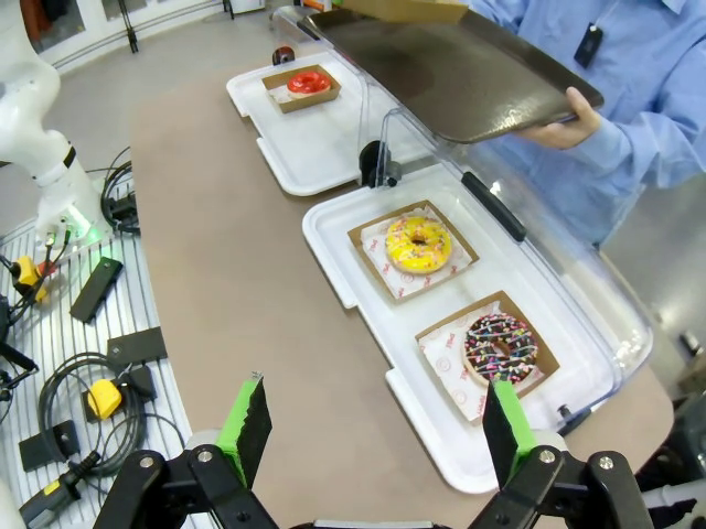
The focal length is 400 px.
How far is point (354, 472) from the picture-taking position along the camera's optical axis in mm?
415

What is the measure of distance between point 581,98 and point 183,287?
58.2cm

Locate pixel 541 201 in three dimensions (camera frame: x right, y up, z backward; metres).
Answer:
(0.199, 0.078, -0.388)

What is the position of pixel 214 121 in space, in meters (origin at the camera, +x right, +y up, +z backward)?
(-0.296, 0.325, -0.775)

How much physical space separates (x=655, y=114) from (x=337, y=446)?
2.018 feet

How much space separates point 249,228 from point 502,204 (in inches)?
15.42

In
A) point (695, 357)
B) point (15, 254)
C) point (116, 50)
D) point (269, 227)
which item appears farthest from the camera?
point (116, 50)

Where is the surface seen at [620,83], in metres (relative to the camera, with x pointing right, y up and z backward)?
(0.403, 0.289, -0.458)

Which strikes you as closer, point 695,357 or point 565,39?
point 565,39

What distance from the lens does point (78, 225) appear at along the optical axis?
0.752 metres

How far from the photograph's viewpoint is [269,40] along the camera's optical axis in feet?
9.151

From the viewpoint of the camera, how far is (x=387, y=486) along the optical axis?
0.405 meters

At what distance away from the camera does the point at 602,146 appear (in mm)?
406

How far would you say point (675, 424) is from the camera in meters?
0.874

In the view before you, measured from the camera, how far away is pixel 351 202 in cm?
60.3

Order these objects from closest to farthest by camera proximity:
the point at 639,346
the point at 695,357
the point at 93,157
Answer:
the point at 639,346
the point at 695,357
the point at 93,157

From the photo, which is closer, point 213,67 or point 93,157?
point 93,157

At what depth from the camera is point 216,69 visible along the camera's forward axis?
8.329 ft

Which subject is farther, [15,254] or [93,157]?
[93,157]

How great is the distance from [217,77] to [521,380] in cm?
93.7

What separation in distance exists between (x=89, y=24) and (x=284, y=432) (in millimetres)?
4167

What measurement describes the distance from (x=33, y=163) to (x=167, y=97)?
0.379m

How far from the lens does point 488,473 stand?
1.281ft
